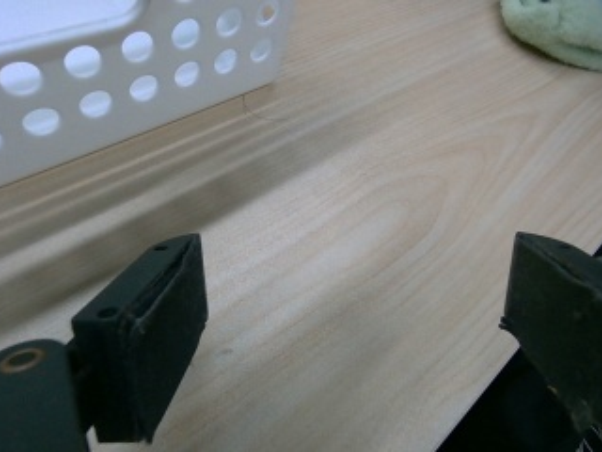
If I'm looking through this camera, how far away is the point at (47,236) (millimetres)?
I'd estimate 122 mm.

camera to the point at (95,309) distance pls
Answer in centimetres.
It's 6.4 cm away.

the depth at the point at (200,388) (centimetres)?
10.9 cm.

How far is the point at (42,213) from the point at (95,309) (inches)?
Around 3.1 in, point to point.

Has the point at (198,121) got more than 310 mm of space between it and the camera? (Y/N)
N.

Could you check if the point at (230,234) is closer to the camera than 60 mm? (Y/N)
N.

